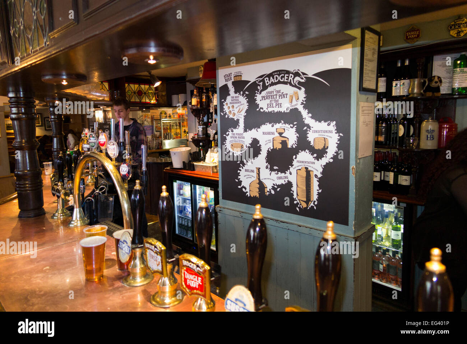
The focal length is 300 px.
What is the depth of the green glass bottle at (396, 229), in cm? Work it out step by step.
Edge pixels: (396, 212), (396, 249)
Real size: about 38.5 cm
Size in pixels = 249 - 212 = 37 px
Depth = focal length * real size / size in pixels = 300 * 38.5 / 37 = 312.2 cm
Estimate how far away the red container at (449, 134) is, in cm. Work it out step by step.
Edge pixels: (444, 117), (443, 147)
Real size: about 30.0 cm
Size in pixels = sqrt((444 - 443)^2 + (147 - 117)^2) = 30 px
Depth = focal length * real size / size in pixels = 300 * 30.0 / 30 = 300.0 cm
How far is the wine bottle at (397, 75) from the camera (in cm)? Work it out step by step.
Edge pixels: (398, 59), (395, 96)
Real size: about 39.3 cm
Size in pixels = sqrt((398 - 395)^2 + (96 - 59)^2) = 37 px
Depth = focal length * real size / size in pixels = 300 * 39.3 / 37 = 318.6 cm
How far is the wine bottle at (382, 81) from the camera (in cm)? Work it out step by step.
Edge pixels: (382, 64), (381, 98)
Real size: about 36.7 cm
Size in pixels = sqrt((382 - 381)^2 + (98 - 64)^2) = 34 px
Depth = focal length * real size / size in pixels = 300 * 36.7 / 34 = 323.8 cm
